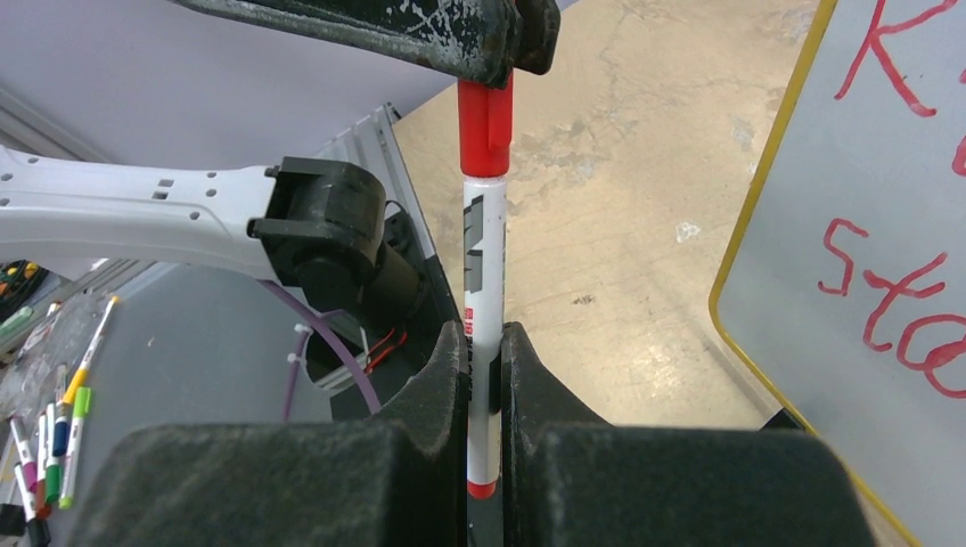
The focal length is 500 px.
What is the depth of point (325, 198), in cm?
31.3
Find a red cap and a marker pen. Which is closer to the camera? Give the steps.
Red cap: pixel (484, 103), depth ≈ 9.5 cm
Marker pen: pixel (25, 456), depth ≈ 54.1 cm
Compare the depths: 9.5 < 54.1
Closer to the camera: red cap
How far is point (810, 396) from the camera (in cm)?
23.6
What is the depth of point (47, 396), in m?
0.58
